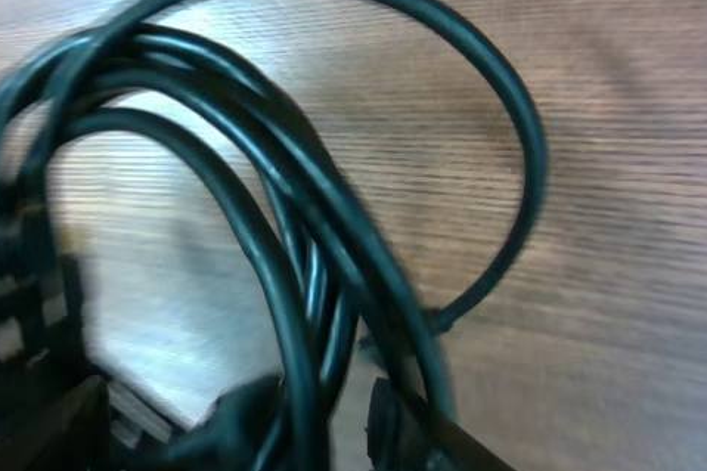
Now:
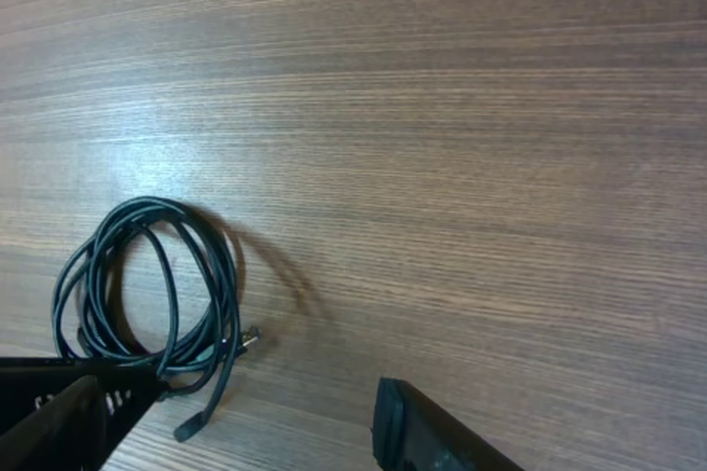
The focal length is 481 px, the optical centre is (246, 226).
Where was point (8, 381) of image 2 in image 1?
moved
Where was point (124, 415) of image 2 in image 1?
moved
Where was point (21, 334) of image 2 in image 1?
hidden
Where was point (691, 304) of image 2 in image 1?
out of view
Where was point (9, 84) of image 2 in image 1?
out of view
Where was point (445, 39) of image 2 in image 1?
out of view
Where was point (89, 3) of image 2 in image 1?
out of view
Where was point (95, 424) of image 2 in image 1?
on the gripper
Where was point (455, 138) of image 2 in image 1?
out of view
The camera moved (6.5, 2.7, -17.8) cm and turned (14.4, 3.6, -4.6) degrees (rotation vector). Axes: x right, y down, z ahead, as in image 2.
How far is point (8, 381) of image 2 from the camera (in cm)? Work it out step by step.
In image 1: it moved, so can't triangulate
Depth by eye ≈ 19.1 cm
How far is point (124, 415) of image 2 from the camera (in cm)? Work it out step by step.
In image 1: it moved, so can't triangulate
Depth by eye ≈ 21.3 cm
